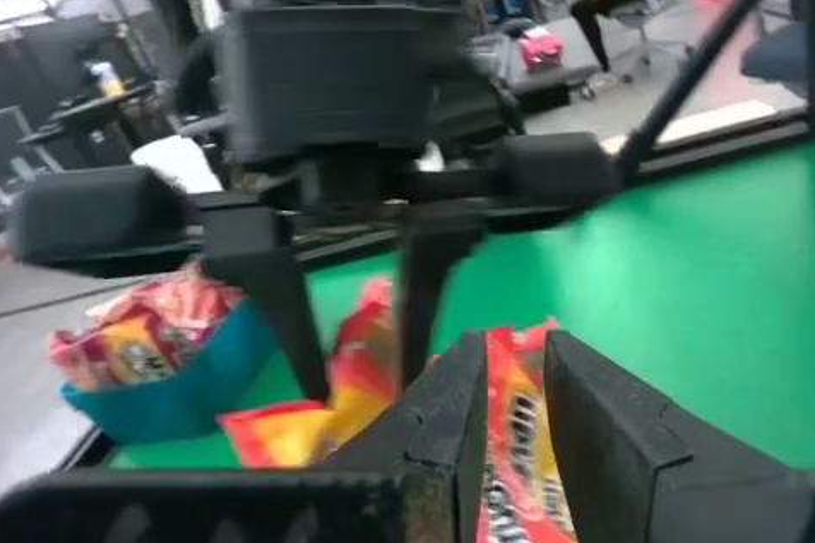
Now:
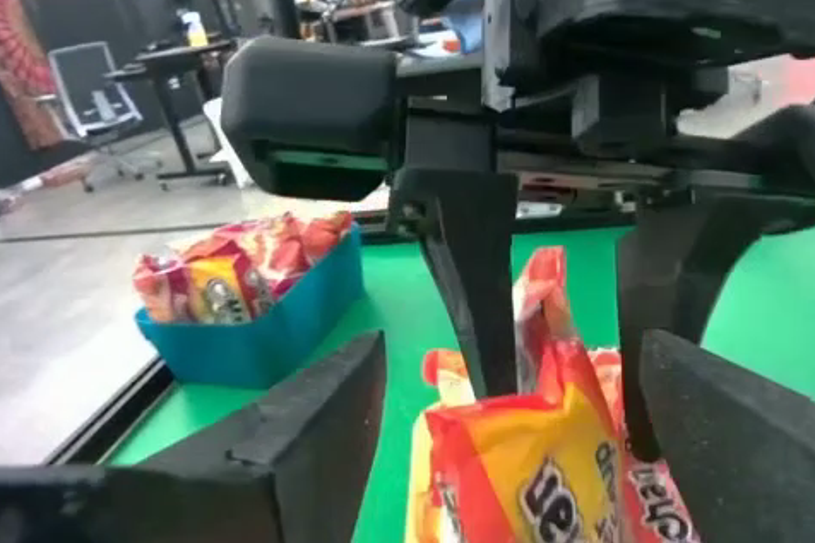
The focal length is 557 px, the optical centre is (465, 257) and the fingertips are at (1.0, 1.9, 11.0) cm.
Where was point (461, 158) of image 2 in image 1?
[251, 233]
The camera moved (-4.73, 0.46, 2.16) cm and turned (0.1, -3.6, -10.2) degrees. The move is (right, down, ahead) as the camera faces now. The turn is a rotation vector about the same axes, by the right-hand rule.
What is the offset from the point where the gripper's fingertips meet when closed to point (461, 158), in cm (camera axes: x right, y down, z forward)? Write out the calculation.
In image 1: (251, 233)
Lens distortion: small
Without the rotation = (251, 233) rotated by (-0.1, 3.6, 10.2) degrees = (297, 201)
Parallax in x = 297 - 461 = -164 px
Pixels from centre = 297 - 465 = -168 px
Depth = (focal length · move right - pixels from centre · move ahead) / parallax = (557 · (-4.73) - (-168) · 2.16) / (-164) = (-2634.61 - (-362.88)) / (-164) = -2271.73 / (-164) = 13.9 cm
Right of the camera = (x - centre x) · depth / focal length = (461 - 465) · 13.9 / 557 = -0.1 cm
Down from the camera = (y - centre y) · depth / focal length = (158 - 257) · 13.9 / 557 = -2.5 cm
From the fingertips = (right, down, depth) - fingertips = (-0.1, -2.5, 13.9) - (1.0, 1.9, 11.0) = (-1.1, -4.4, 2.9) cm
Would the fingertips close on that exact spot? no
